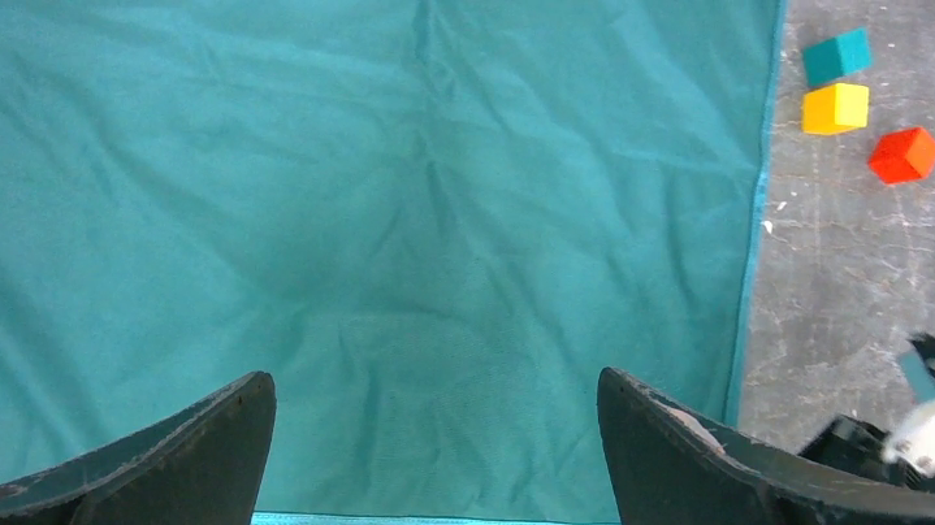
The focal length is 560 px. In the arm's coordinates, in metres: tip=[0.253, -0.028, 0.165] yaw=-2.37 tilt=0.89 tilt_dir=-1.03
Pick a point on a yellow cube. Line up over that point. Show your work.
Yellow cube: pixel (835, 104)
Spot straight below the gripper: (355, 341)
Error right in the image: about 0.301 m
Error up in the image: about 0.145 m
Image right, in the arm's axes = (cos(yaw), sin(yaw)) = (cos(-2.37), sin(-2.37)) = (-0.717, -0.697)
Image up, in the arm's axes = (-sin(yaw), cos(yaw)) = (0.697, -0.717)
Move = error right * image right + error up * image up = 0.301 * (-0.717, -0.697) + 0.145 * (0.697, -0.717) = (-0.115, -0.314) m
New position = tip + move = (0.253, -0.028) + (-0.115, -0.314) = (0.138, -0.342) m
Distance to move = sqrt((-0.115)^2 + (-0.314)^2) = 0.334 m
Lined up before the move (within 0.02 m)? 0.334 >= 0.02, so no
